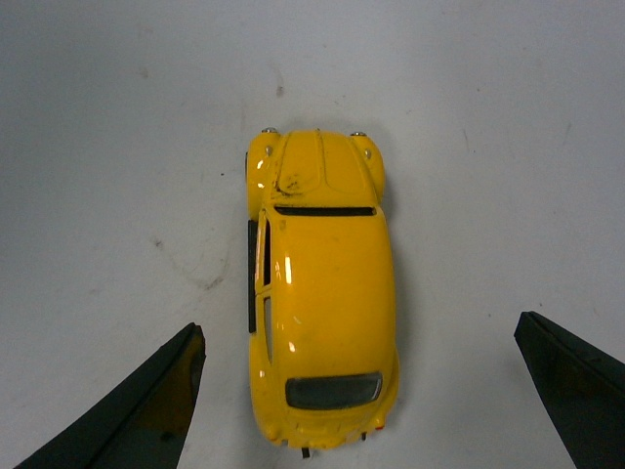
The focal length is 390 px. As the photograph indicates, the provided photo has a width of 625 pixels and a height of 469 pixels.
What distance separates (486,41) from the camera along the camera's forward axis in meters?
0.198

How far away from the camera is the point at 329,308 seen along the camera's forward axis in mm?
99

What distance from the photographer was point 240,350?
137mm

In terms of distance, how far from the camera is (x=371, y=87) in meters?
0.177

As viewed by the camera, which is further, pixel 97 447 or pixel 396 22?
pixel 396 22

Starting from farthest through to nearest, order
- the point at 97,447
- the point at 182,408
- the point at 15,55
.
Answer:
the point at 15,55 > the point at 182,408 > the point at 97,447

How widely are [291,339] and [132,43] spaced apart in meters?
0.142

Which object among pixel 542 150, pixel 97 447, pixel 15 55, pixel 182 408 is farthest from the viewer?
pixel 542 150

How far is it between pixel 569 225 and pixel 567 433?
122mm

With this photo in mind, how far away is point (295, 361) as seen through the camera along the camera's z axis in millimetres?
97

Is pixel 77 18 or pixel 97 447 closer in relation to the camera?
pixel 97 447

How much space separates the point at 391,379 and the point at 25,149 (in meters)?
0.150

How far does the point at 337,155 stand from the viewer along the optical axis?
122 millimetres

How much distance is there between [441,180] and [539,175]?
0.051 meters

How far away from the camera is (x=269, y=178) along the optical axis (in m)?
0.118

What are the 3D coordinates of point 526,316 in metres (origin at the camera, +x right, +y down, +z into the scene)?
(0.053, 0.019, 0.096)

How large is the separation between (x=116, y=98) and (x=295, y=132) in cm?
7.9

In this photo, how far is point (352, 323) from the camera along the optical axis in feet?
0.326

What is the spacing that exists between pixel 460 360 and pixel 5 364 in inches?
6.21

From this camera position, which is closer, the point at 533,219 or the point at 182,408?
the point at 182,408

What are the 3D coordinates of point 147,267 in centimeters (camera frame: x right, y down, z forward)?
(-5.9, 1.0, 13.8)

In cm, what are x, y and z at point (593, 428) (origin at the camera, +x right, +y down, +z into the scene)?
(5.6, 3.8, 7.7)

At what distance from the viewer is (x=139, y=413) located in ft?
0.227
